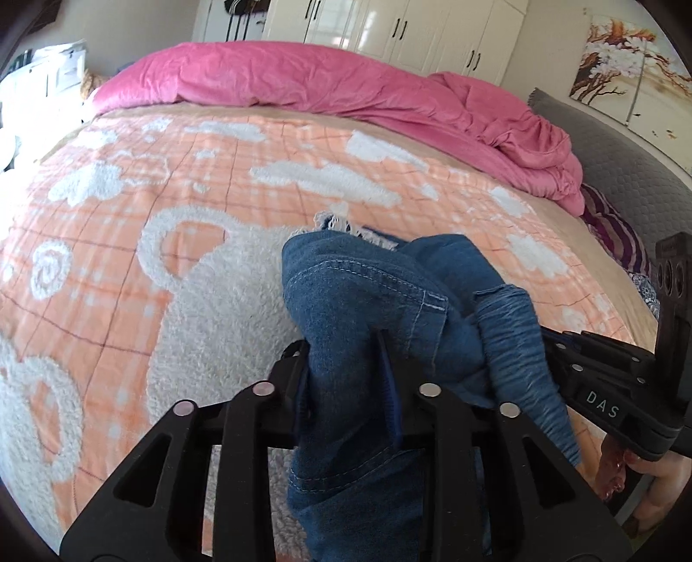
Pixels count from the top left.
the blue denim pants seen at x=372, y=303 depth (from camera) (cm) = 11.9
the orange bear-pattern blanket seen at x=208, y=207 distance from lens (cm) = 21.5
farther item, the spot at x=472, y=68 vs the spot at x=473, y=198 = spot at x=472, y=68
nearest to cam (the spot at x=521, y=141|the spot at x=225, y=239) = spot at x=225, y=239
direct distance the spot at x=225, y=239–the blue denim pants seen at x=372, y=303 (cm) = 13.8
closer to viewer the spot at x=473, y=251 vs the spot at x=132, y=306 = spot at x=132, y=306
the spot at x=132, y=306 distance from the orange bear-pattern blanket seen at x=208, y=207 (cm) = 11.8
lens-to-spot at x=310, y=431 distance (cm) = 8.2
